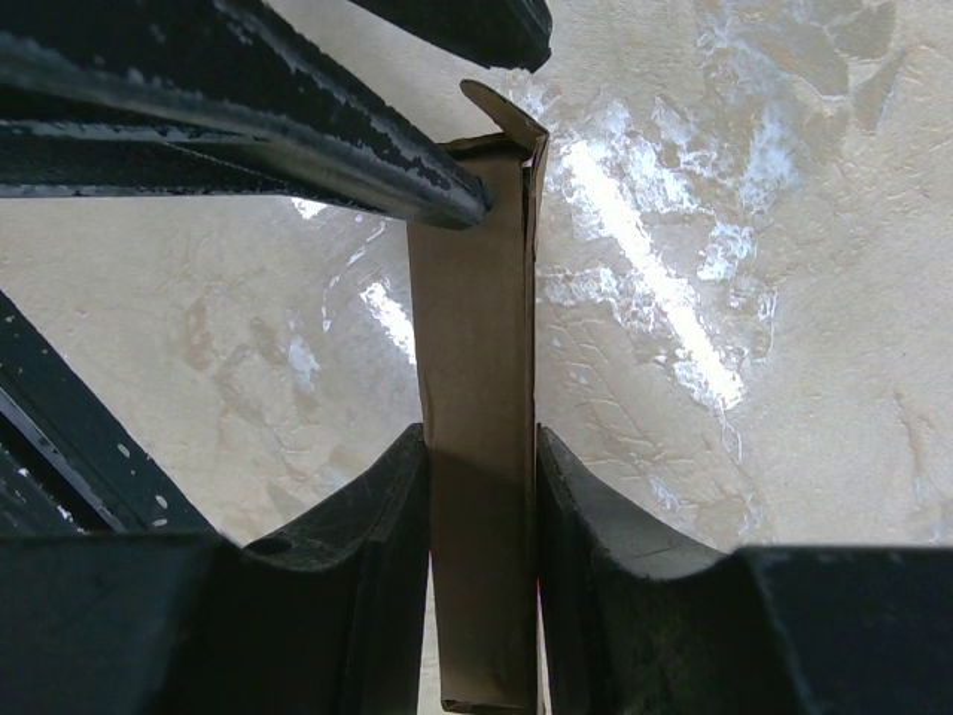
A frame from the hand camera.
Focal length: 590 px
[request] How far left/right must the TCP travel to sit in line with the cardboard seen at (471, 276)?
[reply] left 2 mm
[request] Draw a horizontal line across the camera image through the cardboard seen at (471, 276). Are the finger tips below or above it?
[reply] below
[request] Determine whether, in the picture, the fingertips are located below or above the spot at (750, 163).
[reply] below
